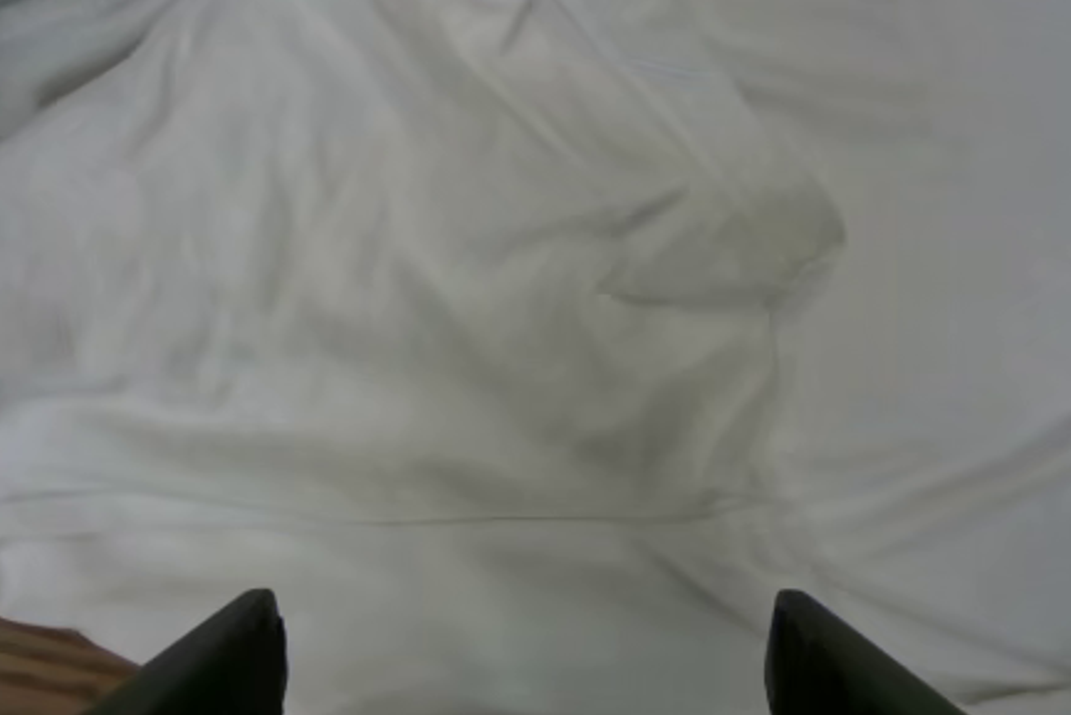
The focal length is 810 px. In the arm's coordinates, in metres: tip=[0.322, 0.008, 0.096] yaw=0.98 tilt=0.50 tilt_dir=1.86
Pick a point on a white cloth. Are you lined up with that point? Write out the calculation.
White cloth: at (320, 340)
Where the gripper would land: (382, 449)
Offset right in the picture: about -0.015 m
Offset up in the picture: about 0.027 m
Picture right, in the arm's axes = (cos(yaw), sin(yaw)) = (cos(0.98), sin(0.98)) = (0.557, 0.830)
Picture up, in the arm's axes = (-sin(yaw), cos(yaw)) = (-0.830, 0.557)
Move = offset right * picture right + offset up * picture up = -0.015 * (0.557, 0.830) + 0.027 * (-0.830, 0.557) = (-0.031, 0.003) m
Goal = tip + move = (0.322, 0.008) + (-0.031, 0.003) = (0.291, 0.011) m
Distance to move = sqrt((-0.031)^2 + 0.003^2) = 0.031 m
Lined up (within 0.02 m)? 0.031 >= 0.02, so no
